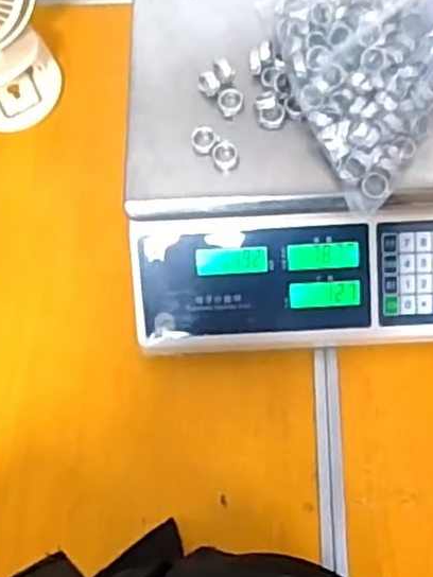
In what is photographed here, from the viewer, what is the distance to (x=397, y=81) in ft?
1.723

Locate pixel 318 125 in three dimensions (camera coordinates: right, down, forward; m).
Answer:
(0.077, -0.122, 0.527)

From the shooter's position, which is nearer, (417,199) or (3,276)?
(417,199)

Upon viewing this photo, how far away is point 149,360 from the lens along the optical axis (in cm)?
62.0

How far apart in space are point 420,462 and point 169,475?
20.4cm

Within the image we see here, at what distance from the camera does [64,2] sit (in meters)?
0.762

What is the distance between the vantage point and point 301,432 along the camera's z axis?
23.01 inches

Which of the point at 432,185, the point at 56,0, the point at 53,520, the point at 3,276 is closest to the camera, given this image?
the point at 432,185

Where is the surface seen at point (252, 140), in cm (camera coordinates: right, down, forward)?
(2.8, -11.7, 56.1)

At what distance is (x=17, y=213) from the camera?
68.8 centimetres

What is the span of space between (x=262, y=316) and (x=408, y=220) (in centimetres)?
13.9

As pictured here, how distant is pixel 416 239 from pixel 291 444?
195 millimetres

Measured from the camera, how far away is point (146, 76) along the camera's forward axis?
1.902 feet

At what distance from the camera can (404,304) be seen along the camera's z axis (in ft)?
1.859

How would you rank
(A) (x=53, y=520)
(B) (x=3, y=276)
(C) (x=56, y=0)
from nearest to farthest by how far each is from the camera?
(A) (x=53, y=520), (B) (x=3, y=276), (C) (x=56, y=0)

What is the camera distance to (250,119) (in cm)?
56.4

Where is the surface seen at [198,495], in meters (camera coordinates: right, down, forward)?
(-0.013, 0.166, 0.582)

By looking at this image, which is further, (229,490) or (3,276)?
(3,276)

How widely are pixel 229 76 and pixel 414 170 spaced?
0.545 ft

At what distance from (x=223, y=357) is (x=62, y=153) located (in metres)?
0.265

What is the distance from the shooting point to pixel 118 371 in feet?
2.045
